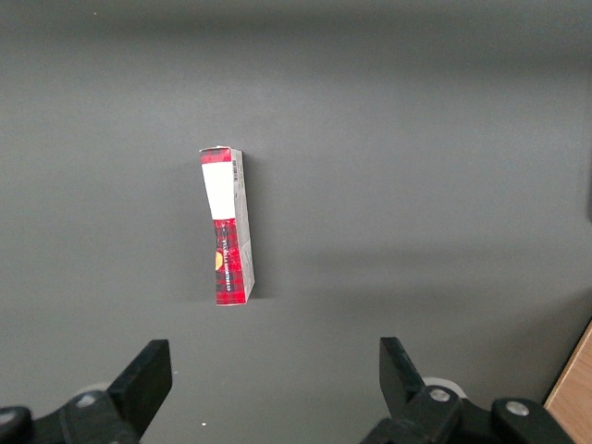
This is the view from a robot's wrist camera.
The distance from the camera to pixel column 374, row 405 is 62.0 centimetres.
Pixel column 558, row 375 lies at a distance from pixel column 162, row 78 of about 77.4 centimetres.
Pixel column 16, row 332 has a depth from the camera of 57.0 centimetres.
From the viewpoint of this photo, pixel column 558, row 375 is 59.1 centimetres away.
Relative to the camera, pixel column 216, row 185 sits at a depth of 44.3 centimetres.
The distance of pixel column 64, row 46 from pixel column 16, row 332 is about 44.3 centimetres.
